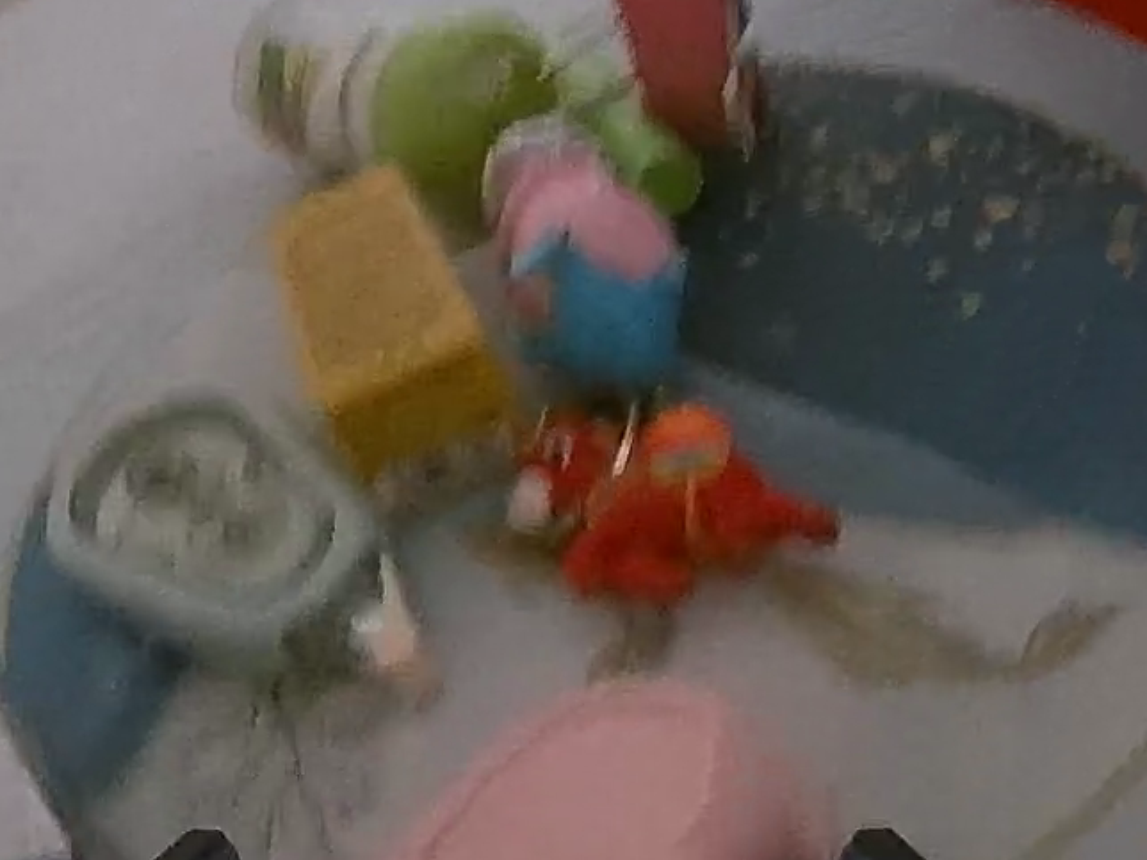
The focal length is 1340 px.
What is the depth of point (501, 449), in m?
0.231
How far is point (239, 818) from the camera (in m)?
0.204
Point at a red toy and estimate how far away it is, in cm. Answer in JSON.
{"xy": [665, 510], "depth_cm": 20.2}
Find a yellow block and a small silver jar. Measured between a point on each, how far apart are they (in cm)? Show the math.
Yellow block: at (389, 332), depth ≈ 22.5 cm
Small silver jar: at (216, 533), depth ≈ 23.0 cm
Gap in the image plane ≈ 4.6 cm
Depth gap = 23.0 - 22.5 = 0.5 cm
Straight-line distance = √(gap in the image plane² + depth gap²) = √(4.6² + 0.5²) = 4.6 cm
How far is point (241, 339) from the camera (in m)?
0.294
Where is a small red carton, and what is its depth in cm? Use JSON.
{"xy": [683, 20], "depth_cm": 26.4}
